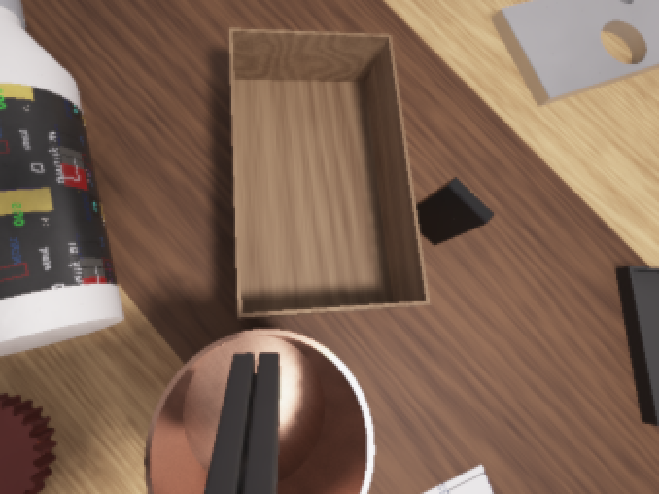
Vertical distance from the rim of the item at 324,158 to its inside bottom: 0.04 m
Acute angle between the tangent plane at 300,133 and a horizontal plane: 0 degrees
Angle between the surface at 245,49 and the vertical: 0 degrees
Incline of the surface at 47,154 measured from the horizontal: 44 degrees
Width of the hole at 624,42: 0.04 m
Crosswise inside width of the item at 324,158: 0.09 m
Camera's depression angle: 74 degrees
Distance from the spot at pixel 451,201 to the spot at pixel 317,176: 0.08 m
